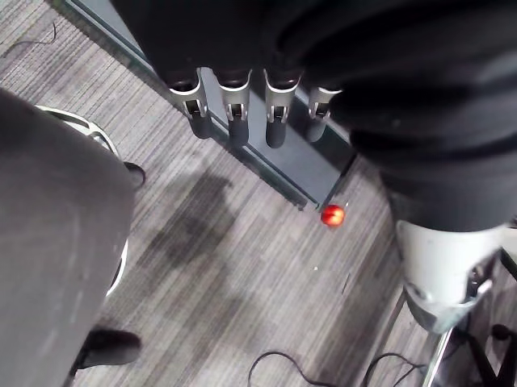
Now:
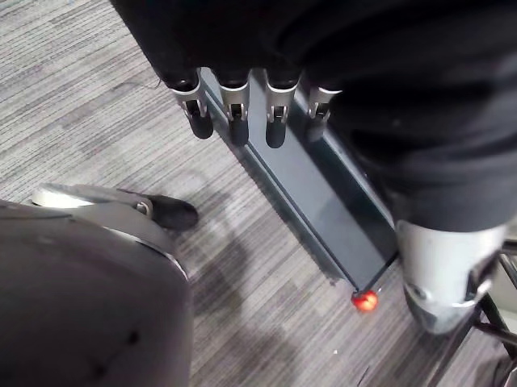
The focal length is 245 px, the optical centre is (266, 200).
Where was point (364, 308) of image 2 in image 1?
[334, 223]
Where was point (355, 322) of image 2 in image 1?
[329, 238]
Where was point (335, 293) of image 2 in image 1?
[305, 216]
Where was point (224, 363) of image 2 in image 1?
[213, 303]
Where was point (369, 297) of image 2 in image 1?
[336, 212]
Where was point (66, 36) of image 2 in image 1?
out of view
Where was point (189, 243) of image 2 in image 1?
[144, 202]
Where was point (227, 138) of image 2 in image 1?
[152, 82]
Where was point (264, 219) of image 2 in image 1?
[217, 162]
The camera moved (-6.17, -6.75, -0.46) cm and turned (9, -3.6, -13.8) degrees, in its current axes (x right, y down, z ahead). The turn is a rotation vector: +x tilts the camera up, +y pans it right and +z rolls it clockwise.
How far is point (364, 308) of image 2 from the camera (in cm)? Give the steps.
Match in image 1: (334, 223)
Lens distortion: small
Without the rotation = (334, 223) rotated by (-9, 3.6, 13.8) degrees = (341, 282)
Shift in y = 282 − 308 = -26 px
Pixels from centre = 282 − 200 = 82 px
Depth = (focal length × move down − pixels from centre × move ahead) ÷ shift = (245 × (-6.75) − 82 × (-0.46)) ÷ (-26) = (-1653.75 − (-37.72)) ÷ (-26) = -1616.03 ÷ (-26) = 62.2 cm
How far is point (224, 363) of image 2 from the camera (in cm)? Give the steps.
Match in image 1: (213, 303)
Lens distortion: small
Without the rotation = (213, 303) rotated by (-9, 3.6, 13.8) degrees = (196, 334)
Shift in y = 334 − 363 = -29 px
Pixels from centre = 334 − 200 = 134 px
Depth = (focal length × move down − pixels from centre × move ahead) ÷ shift = (245 × (-6.75) − 134 × (-0.46)) ÷ (-29) = (-1653.75 − (-61.64)) ÷ (-29) = -1592.11 ÷ (-29) = 54.9 cm
